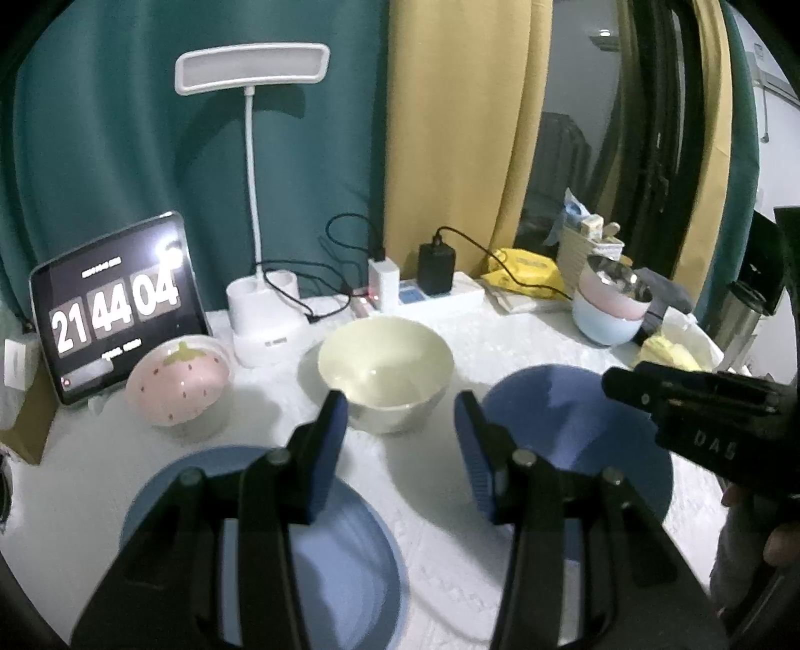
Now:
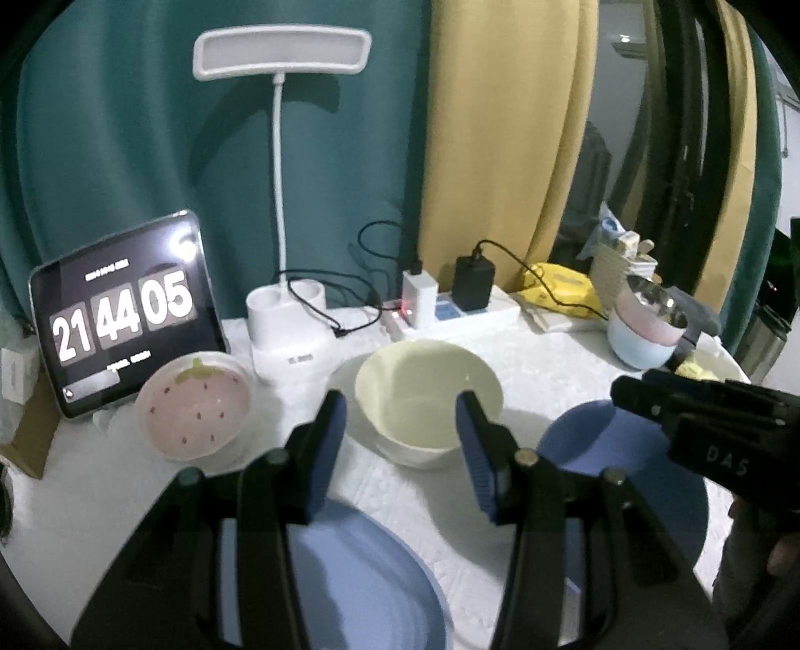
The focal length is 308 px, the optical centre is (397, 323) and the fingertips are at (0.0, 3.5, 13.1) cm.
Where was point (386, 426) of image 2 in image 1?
[350, 395]
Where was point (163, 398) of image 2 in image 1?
[152, 378]
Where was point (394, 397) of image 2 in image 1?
[358, 369]
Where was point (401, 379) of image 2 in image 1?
[365, 354]
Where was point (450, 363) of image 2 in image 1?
[412, 339]
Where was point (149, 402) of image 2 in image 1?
[140, 382]
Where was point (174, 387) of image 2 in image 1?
[162, 368]
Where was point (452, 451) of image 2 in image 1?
[412, 416]
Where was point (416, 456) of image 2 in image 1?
[379, 422]
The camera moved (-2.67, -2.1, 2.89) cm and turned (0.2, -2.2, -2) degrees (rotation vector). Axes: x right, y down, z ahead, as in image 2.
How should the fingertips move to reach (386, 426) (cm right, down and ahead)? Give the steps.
In image 1: (350, 395)
Lens distortion: small
Without the rotation = (350, 395) rotated by (-0.2, 2.2, 2) degrees = (360, 394)
Parallax in y = 394 - 426 = -32 px
Pixels from centre = 394 - 323 = 71 px
Depth = (focal length · move down - pixels from centre · move ahead) / parallax = (308 · (-2.1) - 71 · 2.89) / (-32) = (-646.8 - 205.19) / (-32) = -851.99 / (-32) = 26.6 cm
Right of the camera ≈ -1.0 cm
Down from the camera ≈ 9.3 cm
Offset = (right, down, depth) - fingertips = (-1.0, 9.3, 26.6) - (0.0, 3.5, 13.1) = (-1.0, 5.8, 13.5) cm
Between the fingers? no
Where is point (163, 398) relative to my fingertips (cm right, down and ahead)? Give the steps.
In image 1: (152, 378)
Lens distortion: too large to triangulate
Estimated depth ≈ 22.1 cm
Right of the camera ≈ -22.1 cm
Down from the camera ≈ 7.1 cm
Offset = (right, down, depth) - fingertips = (-22.1, 7.1, 22.1) - (0.0, 3.5, 13.1) = (-22.1, 3.6, 9.0) cm
Between the fingers? no
